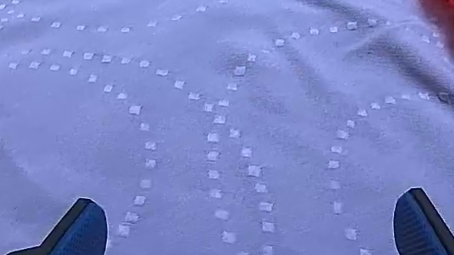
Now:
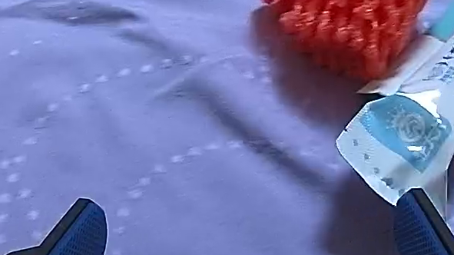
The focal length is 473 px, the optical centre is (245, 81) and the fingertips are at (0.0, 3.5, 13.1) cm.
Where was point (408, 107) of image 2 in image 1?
out of view
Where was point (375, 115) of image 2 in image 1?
out of view
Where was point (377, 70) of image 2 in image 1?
out of view
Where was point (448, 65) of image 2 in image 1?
out of view
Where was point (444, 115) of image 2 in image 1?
out of view
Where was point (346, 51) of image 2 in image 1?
out of view
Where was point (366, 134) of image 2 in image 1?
out of view
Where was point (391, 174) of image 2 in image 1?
out of view
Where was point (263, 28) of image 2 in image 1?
[428, 2]
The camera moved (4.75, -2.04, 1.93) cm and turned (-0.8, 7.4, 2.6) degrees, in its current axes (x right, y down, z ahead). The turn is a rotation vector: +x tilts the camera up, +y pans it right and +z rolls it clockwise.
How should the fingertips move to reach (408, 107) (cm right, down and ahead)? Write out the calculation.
Same point in image 1: out of view, so can't triangulate
Depth by eye ~ 12.9 cm
Right of the camera ~ 4.6 cm
Down from the camera ~ 0.7 cm
From the fingertips = (right, down, depth) - fingertips = (4.6, 0.7, 12.9) - (0.0, 3.5, 13.1) = (4.6, -2.8, -0.2) cm
Between the fingers? no
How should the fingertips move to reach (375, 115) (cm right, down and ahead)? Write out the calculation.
Same point in image 1: out of view, so can't triangulate
Depth by eye ~ 13.1 cm
Right of the camera = (x - centre x) * depth / focal length = (375 - 245) * 13.1 / 473 = 3.6 cm
Down from the camera = (y - centre y) * depth / focal length = (115 - 81) * 13.1 / 473 = 0.9 cm
From the fingertips = (right, down, depth) - fingertips = (3.6, 0.9, 13.1) - (0.0, 3.5, 13.1) = (3.6, -2.6, 0.0) cm
Between the fingers? no
